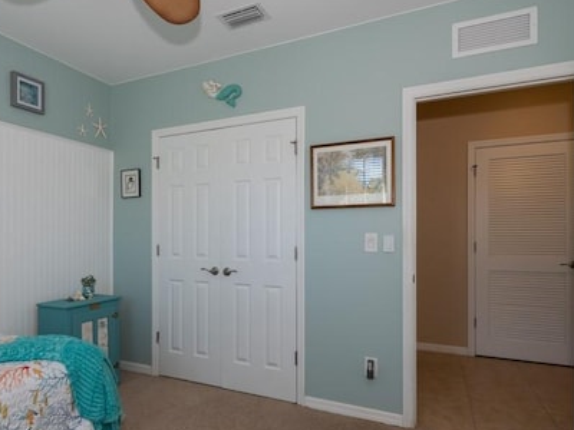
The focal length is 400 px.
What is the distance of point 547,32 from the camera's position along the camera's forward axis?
2456 millimetres

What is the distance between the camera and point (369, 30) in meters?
2.79

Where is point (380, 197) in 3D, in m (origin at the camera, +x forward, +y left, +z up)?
(2.69, -0.58, 0.11)

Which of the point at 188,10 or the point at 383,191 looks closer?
the point at 188,10

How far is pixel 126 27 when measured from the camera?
2.62m

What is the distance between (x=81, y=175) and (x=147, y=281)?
1.05 m

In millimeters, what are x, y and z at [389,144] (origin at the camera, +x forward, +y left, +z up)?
(2681, -624, 439)

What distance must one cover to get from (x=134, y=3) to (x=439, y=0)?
182cm

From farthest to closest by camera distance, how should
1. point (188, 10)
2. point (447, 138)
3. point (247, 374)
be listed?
point (447, 138) > point (247, 374) > point (188, 10)

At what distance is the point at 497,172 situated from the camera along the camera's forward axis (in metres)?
4.35

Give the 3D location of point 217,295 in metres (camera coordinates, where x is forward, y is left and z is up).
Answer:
(3.07, 0.56, -0.64)

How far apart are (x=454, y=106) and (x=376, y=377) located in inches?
119

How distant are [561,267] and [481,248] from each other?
2.14 feet

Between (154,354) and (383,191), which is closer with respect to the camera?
(383,191)

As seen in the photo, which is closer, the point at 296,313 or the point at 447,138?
the point at 296,313

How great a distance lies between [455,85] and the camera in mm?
2584

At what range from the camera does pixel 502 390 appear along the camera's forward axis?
10.9 feet

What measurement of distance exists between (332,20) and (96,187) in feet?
7.38

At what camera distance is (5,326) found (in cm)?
247

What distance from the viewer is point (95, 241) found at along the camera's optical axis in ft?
10.8

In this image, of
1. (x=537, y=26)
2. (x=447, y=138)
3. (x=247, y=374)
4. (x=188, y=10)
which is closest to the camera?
(x=188, y=10)

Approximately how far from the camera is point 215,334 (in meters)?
3.05

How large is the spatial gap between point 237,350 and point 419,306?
2.41 m
